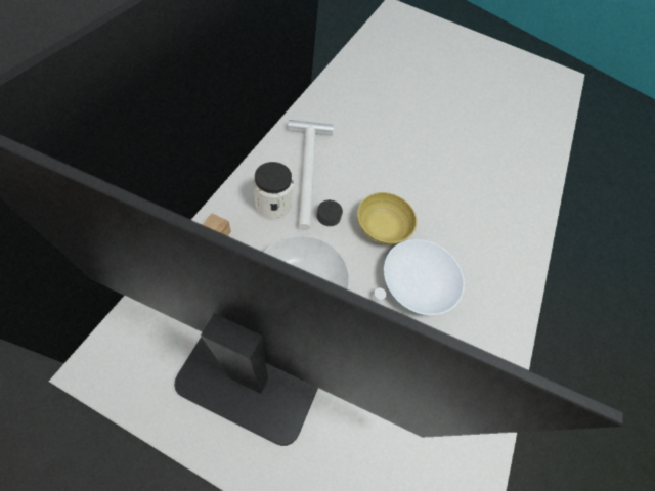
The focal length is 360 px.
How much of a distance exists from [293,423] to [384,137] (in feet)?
2.28

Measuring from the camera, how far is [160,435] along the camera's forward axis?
54.5cm

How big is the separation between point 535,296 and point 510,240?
134 millimetres

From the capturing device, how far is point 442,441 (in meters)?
0.59

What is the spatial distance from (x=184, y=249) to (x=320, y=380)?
257 millimetres

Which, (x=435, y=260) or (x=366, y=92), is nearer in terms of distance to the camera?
(x=435, y=260)

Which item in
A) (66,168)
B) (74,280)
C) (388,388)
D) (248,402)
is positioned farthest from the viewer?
(74,280)

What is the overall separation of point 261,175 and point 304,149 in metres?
0.20

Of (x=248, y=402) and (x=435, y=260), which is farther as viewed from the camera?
(x=435, y=260)

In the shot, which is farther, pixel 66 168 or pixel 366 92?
pixel 366 92

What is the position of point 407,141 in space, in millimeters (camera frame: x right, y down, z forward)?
(208, -269, 924)

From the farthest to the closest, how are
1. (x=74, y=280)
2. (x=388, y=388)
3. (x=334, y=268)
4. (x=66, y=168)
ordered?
(x=74, y=280), (x=334, y=268), (x=388, y=388), (x=66, y=168)

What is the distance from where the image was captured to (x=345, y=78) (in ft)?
3.34

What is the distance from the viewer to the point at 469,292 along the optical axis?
73.1cm

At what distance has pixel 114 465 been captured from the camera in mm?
1071

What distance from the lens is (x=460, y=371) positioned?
8.91 inches

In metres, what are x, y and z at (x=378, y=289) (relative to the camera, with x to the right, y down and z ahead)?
(0.097, 0.086, 0.685)

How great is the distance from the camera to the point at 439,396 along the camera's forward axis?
0.29 m

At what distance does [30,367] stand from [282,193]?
3.700ft

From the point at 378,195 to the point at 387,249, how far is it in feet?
0.40

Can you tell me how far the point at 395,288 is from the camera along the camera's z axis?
70.0 centimetres

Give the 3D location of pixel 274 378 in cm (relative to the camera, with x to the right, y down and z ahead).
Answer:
(-8.8, 22.3, 59.5)

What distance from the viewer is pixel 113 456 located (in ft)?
3.55
